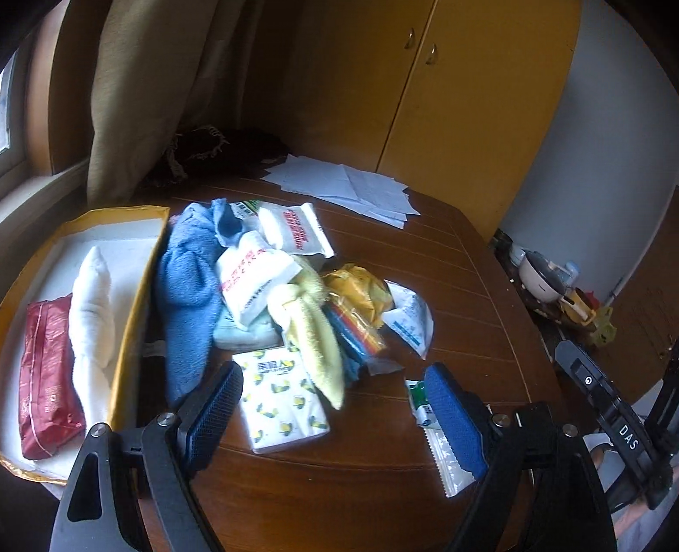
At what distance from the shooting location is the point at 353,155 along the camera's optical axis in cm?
66.2

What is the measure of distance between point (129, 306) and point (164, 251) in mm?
64

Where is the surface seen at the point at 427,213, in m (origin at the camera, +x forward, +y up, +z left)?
(0.594, 0.149, -0.207)

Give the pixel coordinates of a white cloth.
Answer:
(92,313)

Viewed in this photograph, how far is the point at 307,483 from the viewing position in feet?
0.458

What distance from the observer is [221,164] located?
0.455 metres

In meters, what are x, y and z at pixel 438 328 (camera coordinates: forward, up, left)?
(0.298, -0.062, -0.119)

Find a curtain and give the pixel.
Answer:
(142,79)

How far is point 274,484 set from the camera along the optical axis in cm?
13.3

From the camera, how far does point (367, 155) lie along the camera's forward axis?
0.660 metres

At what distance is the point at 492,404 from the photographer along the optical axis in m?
0.230

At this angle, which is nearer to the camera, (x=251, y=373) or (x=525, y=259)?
(x=251, y=373)

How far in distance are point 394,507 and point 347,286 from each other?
205 mm

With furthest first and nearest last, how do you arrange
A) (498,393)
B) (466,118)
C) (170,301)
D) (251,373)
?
(466,118)
(498,393)
(170,301)
(251,373)

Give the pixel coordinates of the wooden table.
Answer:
(467, 304)

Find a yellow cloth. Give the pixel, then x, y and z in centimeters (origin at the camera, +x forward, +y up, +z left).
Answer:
(311, 334), at (18.1, -4.0, 1.9)

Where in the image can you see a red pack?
(45,377)

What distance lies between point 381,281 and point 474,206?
23.62 inches

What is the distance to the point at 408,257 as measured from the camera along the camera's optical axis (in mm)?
404

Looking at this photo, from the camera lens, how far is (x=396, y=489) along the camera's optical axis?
5.82 inches

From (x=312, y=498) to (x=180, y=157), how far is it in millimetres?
537

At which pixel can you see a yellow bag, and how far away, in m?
[359, 290], 0.262 m

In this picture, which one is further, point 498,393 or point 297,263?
point 498,393
